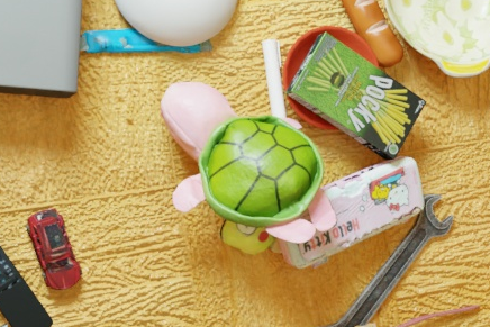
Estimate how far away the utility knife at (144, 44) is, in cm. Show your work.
Edge pixels: (81, 42), (210, 42)
Actual size across the view ~ 14.7 cm
Apparent size = 210 - 81 = 129 px
Focal length ~ 1030 px
Distance = focal length * actual size / apparent size = 1030 * 14.7 / 129 = 117.4 cm
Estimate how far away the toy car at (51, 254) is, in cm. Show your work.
Edge pixels: (40, 210), (67, 288)
Actual size across the view ~ 9.1 cm
Apparent size = sqrt((67 - 40)**2 + (288 - 210)**2) = 83 px
Distance = focal length * actual size / apparent size = 1030 * 9.1 / 83 = 112.9 cm
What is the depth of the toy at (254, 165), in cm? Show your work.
Edge pixels: (167, 88), (332, 227)
Actual size across the view ~ 23.8 cm
Apparent size = sqrt((332 - 167)**2 + (227 - 88)**2) = 216 px
Distance = focal length * actual size / apparent size = 1030 * 23.8 / 216 = 113.5 cm
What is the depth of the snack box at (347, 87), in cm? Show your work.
Edge pixels: (292, 65), (402, 142)
Actual size across the view ~ 15.6 cm
Apparent size = sqrt((402 - 292)**2 + (142 - 65)**2) = 134 px
Distance = focal length * actual size / apparent size = 1030 * 15.6 / 134 = 119.9 cm
